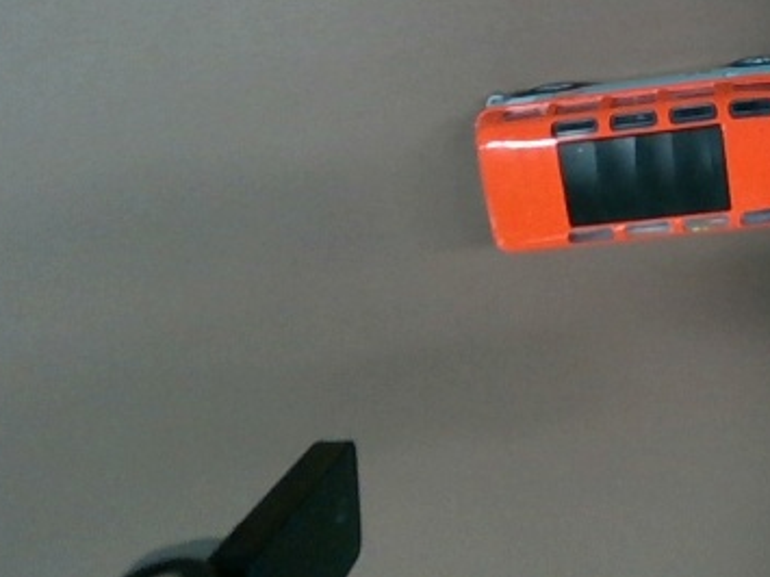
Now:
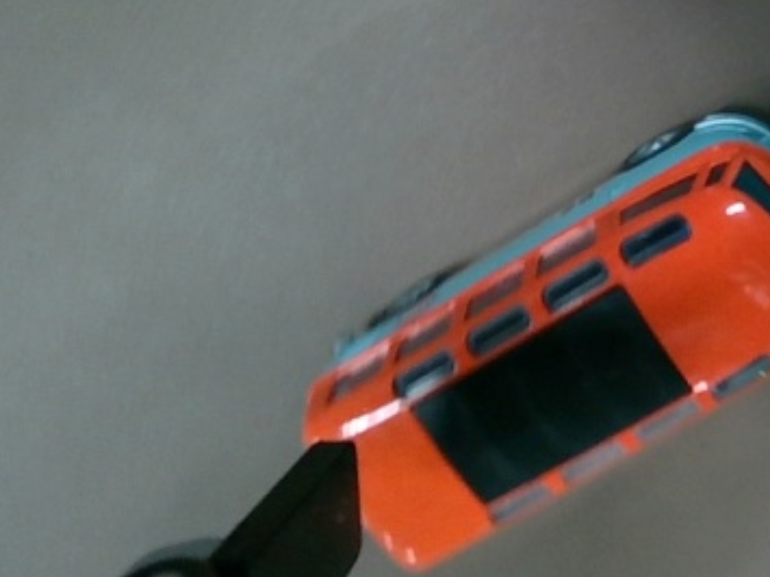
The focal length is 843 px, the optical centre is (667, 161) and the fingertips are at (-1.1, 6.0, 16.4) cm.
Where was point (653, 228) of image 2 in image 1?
[754, 101]
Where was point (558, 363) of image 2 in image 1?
[662, 157]
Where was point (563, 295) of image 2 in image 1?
[683, 117]
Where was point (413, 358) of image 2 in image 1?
[569, 116]
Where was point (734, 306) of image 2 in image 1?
out of view
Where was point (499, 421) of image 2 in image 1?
[608, 177]
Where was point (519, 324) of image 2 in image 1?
[649, 122]
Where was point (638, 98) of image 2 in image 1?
[759, 26]
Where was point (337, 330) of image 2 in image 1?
[492, 89]
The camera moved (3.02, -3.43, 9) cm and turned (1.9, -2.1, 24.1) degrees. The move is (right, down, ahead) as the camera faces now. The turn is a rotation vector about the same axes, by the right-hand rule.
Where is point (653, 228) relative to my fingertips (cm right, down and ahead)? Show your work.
Match in image 1: (754, 101)
Lens distortion: small
Without the rotation = (754, 101) rotated by (-1.9, 2.1, -24.1) degrees = (758, 91)
Parallax in y = 91 - 228 = -137 px
Pixels from centre = 91 - 161 = -70 px
Depth = (focal length * move down - pixels from centre * move ahead) / parallax = (843 * (-3.43) - (-70) * 9) / (-137) = (-2891.49 - (-630)) / (-137) = -2261.49 / (-137) = 16.5 cm
Right of the camera = (x - centre x) * depth / focal length = (653 - 667) * 16.5 / 843 = -0.3 cm
Down from the camera = (y - centre y) * depth / focal length = (228 - 161) * 16.5 / 843 = 1.3 cm
Offset = (right, down, depth) - fingertips = (-0.3, 1.3, 16.5) - (-1.1, 6.0, 16.4) = (0.8, -4.7, 0.1) cm
Between the fingers? no
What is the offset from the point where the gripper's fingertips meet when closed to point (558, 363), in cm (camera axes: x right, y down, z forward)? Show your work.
Match in image 1: (662, 157)
Lens distortion: small
Without the rotation = (662, 157) rotated by (-1.9, 2.1, -24.1) degrees = (697, 180)
Parallax in y = 180 - 363 = -183 px
Pixels from centre = 180 - 161 = 19 px
Depth = (focal length * move down - pixels from centre * move ahead) / parallax = (843 * (-3.43) - 19 * 9) / (-183) = (-2891.49 - 171) / (-183) = -3062.49 / (-183) = 16.7 cm
Right of the camera = (x - centre x) * depth / focal length = (558 - 667) * 16.7 / 843 = -2.2 cm
Down from the camera = (y - centre y) * depth / focal length = (363 - 161) * 16.7 / 843 = 4.0 cm
Offset = (right, down, depth) - fingertips = (-2.2, 4.0, 16.7) - (-1.1, 6.0, 16.4) = (-1.1, -2.0, 0.3) cm
Between the fingers? no
